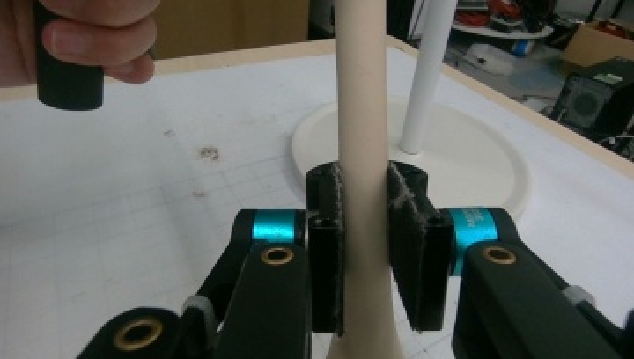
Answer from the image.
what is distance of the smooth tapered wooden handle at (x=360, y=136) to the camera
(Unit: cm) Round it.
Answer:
About 9 centimetres.
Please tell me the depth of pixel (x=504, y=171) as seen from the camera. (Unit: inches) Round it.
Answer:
The camera is 13 inches from pixel (x=504, y=171).
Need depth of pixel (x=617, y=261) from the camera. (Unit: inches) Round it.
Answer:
About 10 inches.
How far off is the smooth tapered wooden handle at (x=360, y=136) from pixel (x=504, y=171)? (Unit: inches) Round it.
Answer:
approx 11 inches
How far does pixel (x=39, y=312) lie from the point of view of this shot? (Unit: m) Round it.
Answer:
Somewhere near 0.21 metres.
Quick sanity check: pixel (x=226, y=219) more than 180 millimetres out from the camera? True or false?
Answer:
True
